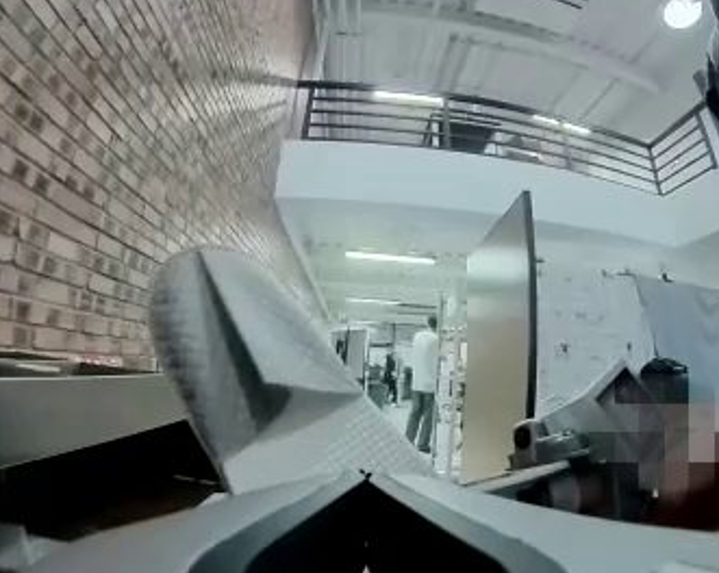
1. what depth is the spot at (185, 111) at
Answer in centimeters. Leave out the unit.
124.7
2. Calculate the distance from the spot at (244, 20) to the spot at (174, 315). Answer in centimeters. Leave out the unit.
227.2
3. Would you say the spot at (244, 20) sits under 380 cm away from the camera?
yes
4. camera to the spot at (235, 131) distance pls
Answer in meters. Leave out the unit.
1.823
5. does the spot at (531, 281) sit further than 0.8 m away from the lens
yes
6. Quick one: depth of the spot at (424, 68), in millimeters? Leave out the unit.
4280
